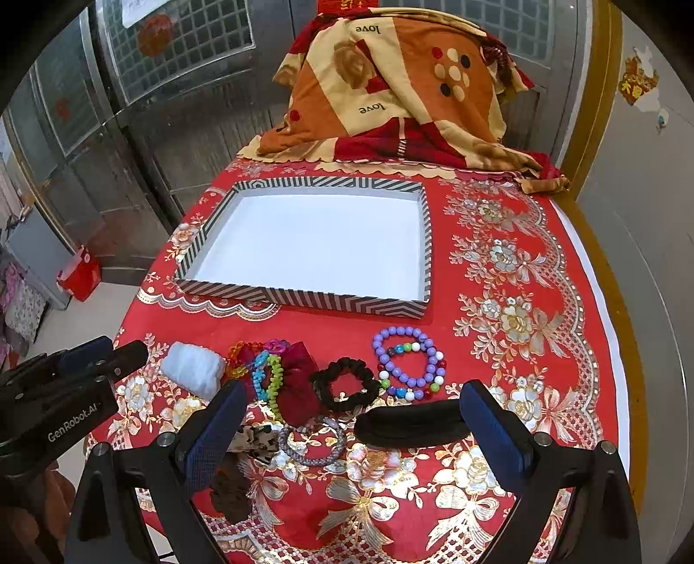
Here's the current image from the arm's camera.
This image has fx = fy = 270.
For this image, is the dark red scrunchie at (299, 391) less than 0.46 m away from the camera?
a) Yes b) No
a
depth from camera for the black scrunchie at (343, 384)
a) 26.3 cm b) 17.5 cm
a
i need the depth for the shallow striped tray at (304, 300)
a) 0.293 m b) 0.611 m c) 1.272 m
a
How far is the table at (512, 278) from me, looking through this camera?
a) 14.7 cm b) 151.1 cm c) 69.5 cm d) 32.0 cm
d
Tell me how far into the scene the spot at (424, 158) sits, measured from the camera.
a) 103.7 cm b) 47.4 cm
b
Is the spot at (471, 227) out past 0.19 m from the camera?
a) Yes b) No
a
